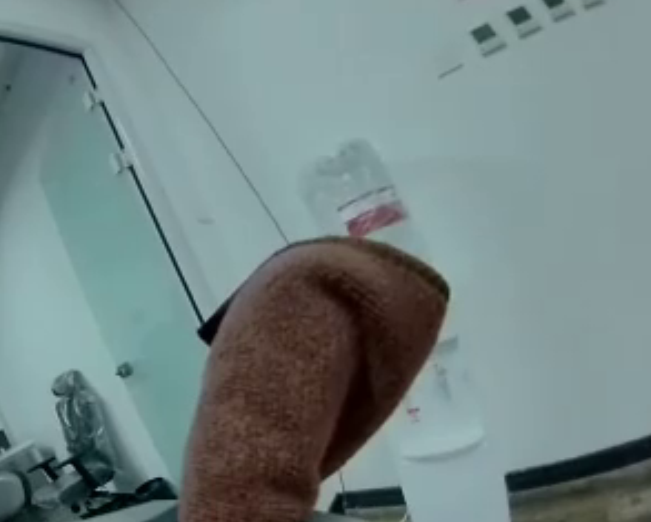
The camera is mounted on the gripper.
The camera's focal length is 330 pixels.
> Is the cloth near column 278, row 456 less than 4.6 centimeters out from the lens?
Nope
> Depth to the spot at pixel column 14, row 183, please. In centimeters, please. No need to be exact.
184 centimeters
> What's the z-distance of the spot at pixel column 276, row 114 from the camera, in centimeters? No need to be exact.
120 centimeters
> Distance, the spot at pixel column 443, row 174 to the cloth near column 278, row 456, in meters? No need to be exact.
1.11 meters
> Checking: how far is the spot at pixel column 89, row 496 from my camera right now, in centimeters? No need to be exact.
150 centimeters
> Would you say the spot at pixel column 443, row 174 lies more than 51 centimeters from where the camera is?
Yep
